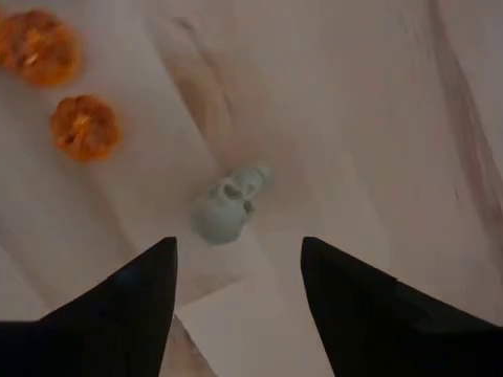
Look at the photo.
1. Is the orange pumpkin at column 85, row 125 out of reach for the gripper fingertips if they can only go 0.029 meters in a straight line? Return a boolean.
true
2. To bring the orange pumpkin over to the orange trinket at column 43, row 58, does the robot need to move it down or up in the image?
up
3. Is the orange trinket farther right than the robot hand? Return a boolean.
false
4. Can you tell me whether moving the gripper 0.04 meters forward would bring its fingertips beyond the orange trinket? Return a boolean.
true
